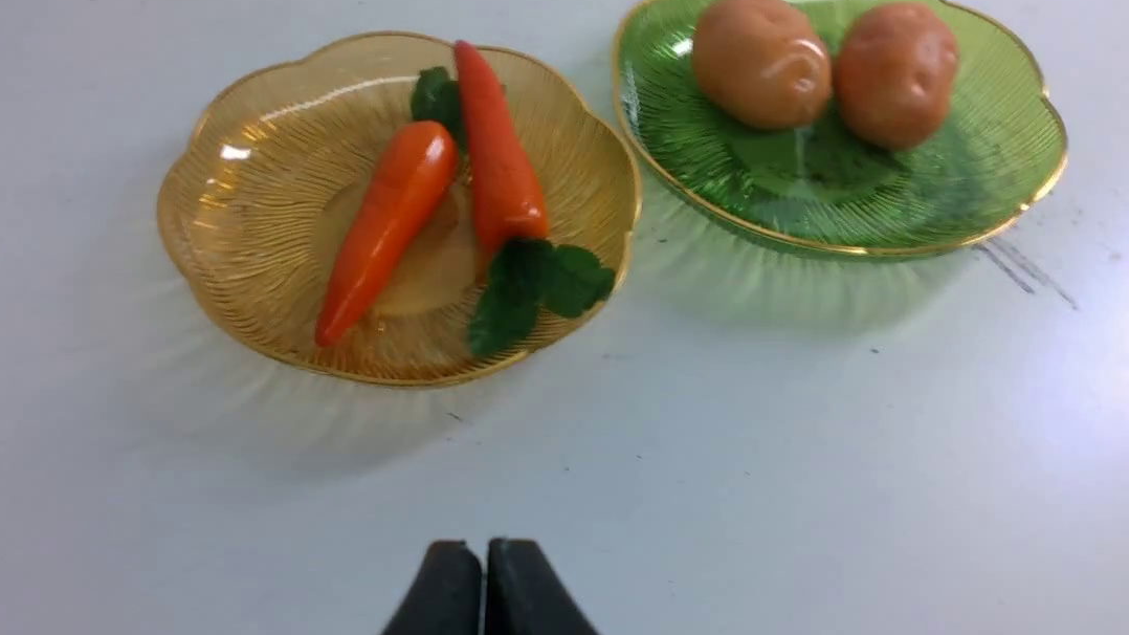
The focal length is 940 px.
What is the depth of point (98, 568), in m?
0.418
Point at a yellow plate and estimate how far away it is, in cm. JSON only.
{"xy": [270, 174], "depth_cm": 52.9}
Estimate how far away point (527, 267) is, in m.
0.470
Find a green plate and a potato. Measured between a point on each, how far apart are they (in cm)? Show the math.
Green plate: pixel (805, 190), depth: about 53.9 cm
Potato: pixel (758, 50), depth: about 51.6 cm
Offset across the image: about 7.9 cm
Depth offset = 53.9 - 51.6 = 2.3 cm
Straight-line distance = sqrt(offset across the image^2 + depth offset^2) = sqrt(7.9^2 + 2.3^2) = 8.2 cm
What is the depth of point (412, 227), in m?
0.496
